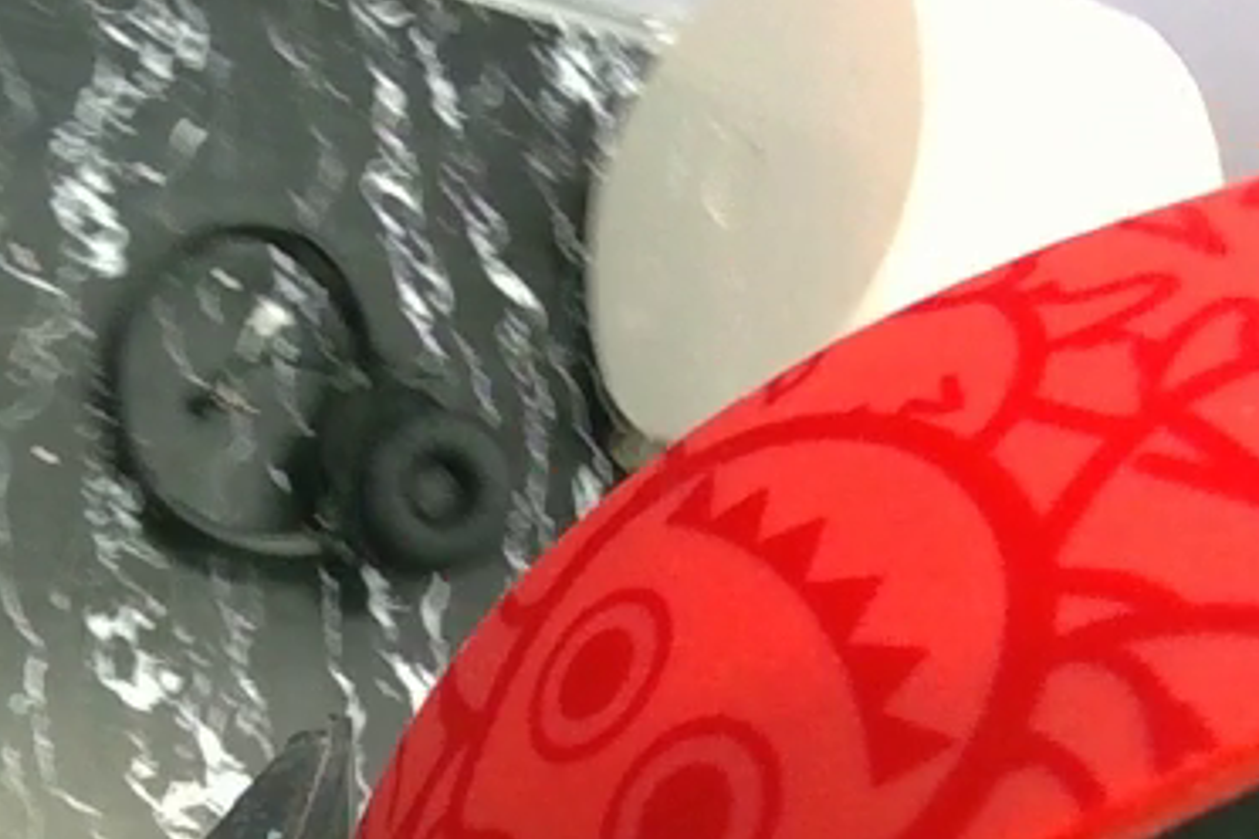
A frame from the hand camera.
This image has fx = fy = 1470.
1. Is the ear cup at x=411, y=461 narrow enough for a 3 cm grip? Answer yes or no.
No.
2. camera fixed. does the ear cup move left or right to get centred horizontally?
Right.
